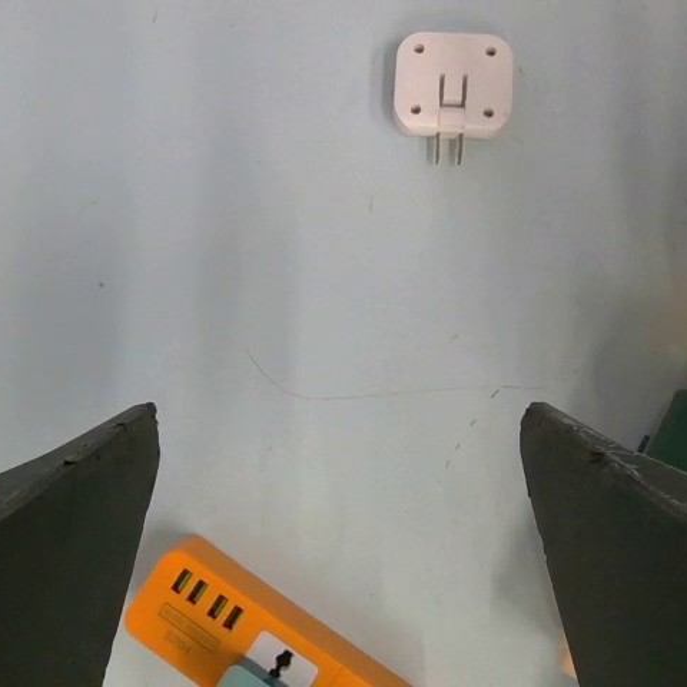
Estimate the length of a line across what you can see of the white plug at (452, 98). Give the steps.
Physical size ≈ 6.5 cm
Edge pixels: (394, 98), (511, 98)
Size in the image = 511 - 394 = 117 px
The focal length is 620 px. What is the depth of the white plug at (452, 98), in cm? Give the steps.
Depth = focal length × physical size / size in the image = 620 × 6.5 / 117 = 34.4 cm
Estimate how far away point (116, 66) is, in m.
0.369
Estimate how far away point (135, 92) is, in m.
0.366
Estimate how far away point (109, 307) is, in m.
0.352
